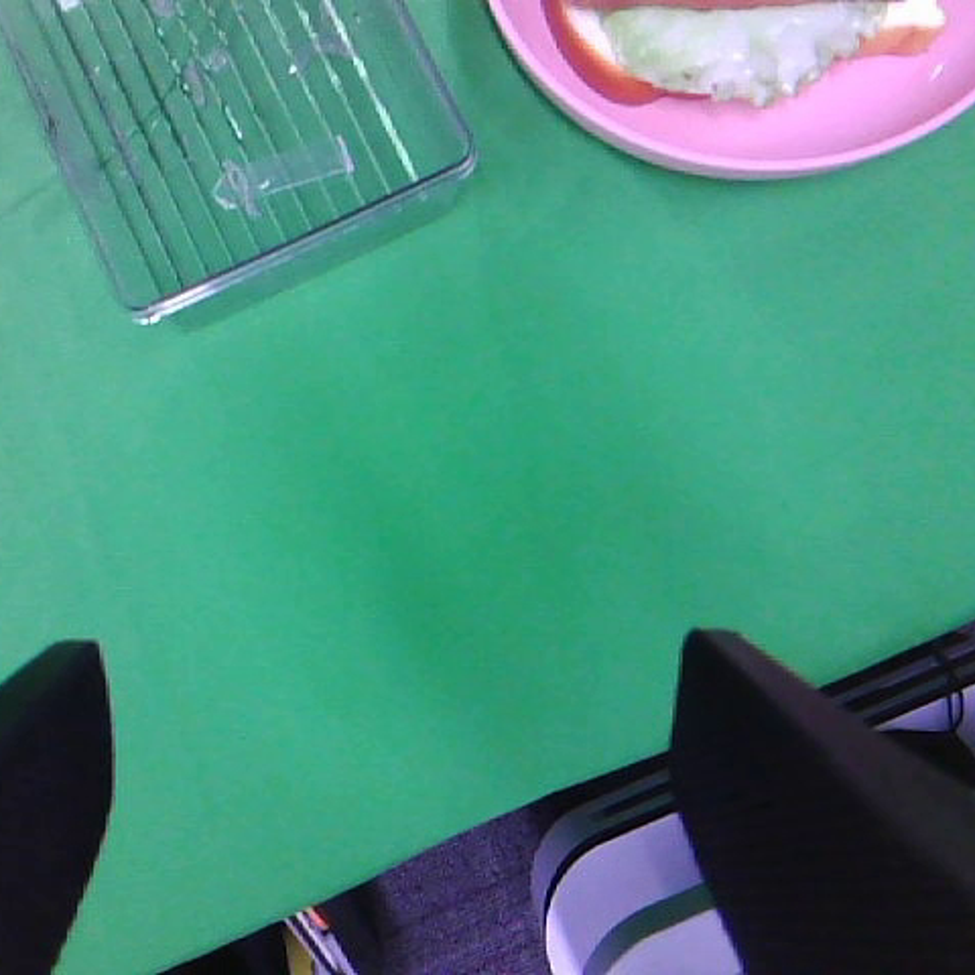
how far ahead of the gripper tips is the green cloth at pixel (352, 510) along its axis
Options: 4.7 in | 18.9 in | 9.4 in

9.4 in

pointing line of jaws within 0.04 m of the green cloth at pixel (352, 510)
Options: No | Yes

No

